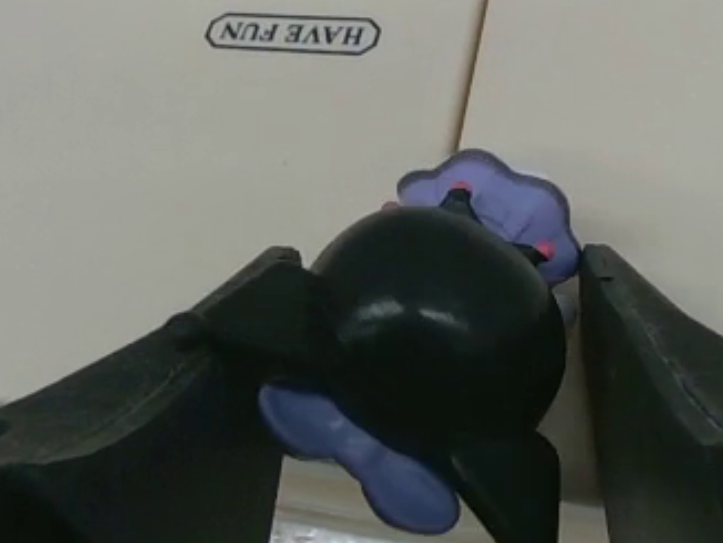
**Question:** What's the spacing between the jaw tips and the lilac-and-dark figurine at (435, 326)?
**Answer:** 37 millimetres.

